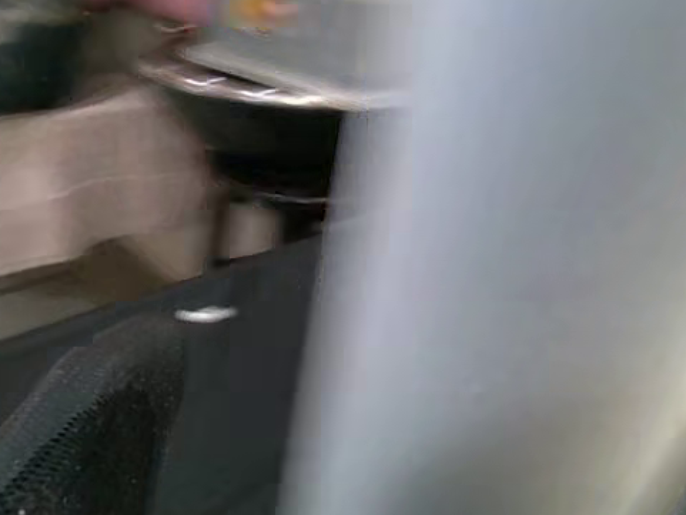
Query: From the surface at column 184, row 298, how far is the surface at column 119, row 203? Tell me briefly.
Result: It comes to 429 mm.
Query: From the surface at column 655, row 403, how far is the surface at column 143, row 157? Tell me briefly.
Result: It comes to 814 mm.
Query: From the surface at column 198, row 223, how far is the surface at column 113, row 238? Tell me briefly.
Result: It comes to 123 mm.
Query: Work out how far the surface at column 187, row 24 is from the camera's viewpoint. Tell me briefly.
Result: Approximately 794 mm.
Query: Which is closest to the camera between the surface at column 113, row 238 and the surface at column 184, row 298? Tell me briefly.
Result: The surface at column 184, row 298 is nearer.
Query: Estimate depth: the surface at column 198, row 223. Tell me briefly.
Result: Looks like 851 mm.
